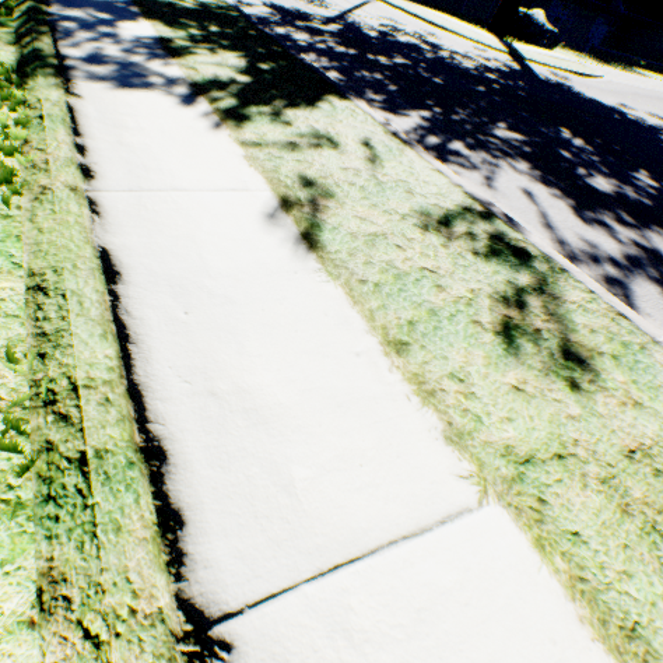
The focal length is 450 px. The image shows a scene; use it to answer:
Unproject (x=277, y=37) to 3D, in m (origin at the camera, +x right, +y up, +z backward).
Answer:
(-0.93, 5.08, -7.14)

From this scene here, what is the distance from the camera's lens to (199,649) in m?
1.21

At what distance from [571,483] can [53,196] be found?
2831 millimetres

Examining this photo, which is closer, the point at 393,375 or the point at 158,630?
the point at 158,630

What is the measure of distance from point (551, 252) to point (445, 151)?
210cm

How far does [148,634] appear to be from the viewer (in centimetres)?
118

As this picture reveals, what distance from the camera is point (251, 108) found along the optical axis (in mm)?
4029

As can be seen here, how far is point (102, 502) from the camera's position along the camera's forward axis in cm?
134

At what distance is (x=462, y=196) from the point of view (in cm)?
393

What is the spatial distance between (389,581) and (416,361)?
99 centimetres

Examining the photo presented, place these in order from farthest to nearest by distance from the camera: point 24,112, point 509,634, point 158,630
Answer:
point 24,112 → point 509,634 → point 158,630

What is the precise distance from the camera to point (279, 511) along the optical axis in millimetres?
1520

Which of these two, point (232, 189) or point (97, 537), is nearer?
point (97, 537)

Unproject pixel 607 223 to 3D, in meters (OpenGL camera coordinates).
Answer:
(2.82, 1.15, -4.82)

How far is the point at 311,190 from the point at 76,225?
1630 mm

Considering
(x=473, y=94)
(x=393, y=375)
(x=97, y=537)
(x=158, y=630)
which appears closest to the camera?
(x=158, y=630)

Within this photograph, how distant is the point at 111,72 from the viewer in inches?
146

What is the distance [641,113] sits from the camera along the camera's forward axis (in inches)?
454

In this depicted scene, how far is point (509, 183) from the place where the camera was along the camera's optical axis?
4.88m

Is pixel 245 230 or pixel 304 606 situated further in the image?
pixel 245 230

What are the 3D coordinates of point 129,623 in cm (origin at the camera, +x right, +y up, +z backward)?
(-52, -74, -118)

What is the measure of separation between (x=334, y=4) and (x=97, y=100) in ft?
39.0

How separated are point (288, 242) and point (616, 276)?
2.91m
